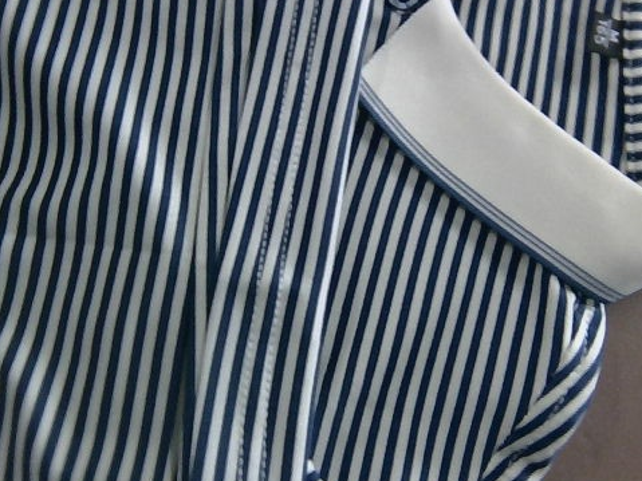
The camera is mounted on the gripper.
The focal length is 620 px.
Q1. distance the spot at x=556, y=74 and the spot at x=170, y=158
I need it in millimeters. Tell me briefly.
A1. ~135mm

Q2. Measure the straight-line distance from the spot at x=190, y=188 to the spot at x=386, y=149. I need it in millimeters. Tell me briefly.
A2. Somewhere around 66mm.

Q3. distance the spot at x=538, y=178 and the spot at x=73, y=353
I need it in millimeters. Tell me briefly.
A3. ~155mm

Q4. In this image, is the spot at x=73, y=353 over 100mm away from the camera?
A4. Yes.

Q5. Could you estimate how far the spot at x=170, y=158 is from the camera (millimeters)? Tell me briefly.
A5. Estimated at 198mm.

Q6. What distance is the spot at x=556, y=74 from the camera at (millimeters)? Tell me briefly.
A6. Roughly 215mm.

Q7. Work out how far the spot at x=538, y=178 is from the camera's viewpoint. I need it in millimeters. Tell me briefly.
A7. That's 201mm.

